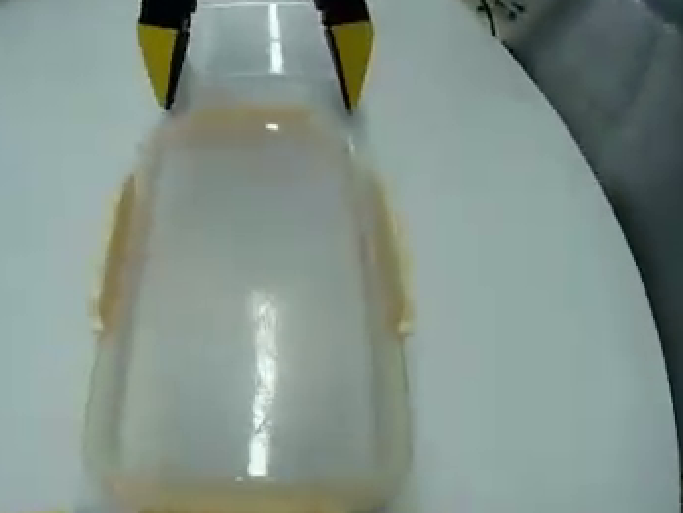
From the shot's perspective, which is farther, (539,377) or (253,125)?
(253,125)

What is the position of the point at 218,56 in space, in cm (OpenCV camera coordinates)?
(-7.6, -14.4, 26.2)

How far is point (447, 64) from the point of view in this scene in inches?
11.77

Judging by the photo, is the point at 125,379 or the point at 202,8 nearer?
the point at 125,379

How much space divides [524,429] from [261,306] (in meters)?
0.12

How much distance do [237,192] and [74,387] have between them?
0.11 m

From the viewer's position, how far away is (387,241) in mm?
184

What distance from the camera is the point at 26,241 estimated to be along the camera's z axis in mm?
157

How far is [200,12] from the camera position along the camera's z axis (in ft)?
1.02

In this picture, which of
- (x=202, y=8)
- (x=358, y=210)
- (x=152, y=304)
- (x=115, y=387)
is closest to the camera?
(x=115, y=387)

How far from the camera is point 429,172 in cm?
21.6

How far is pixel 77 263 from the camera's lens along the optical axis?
0.15m

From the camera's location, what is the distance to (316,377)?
143mm

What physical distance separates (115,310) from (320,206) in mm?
99

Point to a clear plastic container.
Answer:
[251, 304]

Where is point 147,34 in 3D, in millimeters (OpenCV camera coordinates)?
(-86, -115, 171)

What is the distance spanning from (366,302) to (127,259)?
0.10 m

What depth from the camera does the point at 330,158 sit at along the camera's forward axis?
208mm
